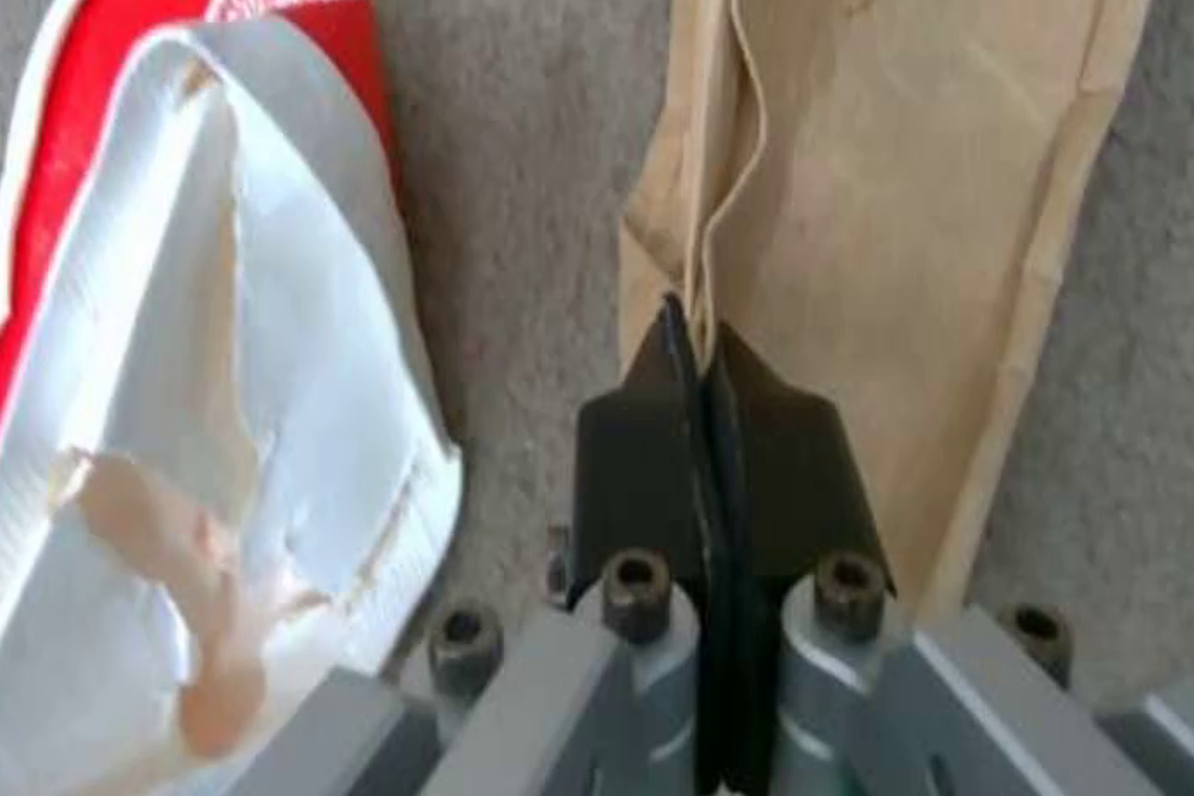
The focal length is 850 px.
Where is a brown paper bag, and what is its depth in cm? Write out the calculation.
Pixel: (906, 35)
Edge pixels: (668, 73), (1081, 200)
Size in the image = √((1081 − 668)² + (200 − 73)²) = 432 px
Real size ≈ 7.7 cm
Depth = focal length × real size / size in the image = 850 × 7.7 / 432 = 15.2 cm
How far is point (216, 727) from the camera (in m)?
0.145
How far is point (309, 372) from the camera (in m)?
0.146
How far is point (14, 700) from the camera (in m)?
0.123
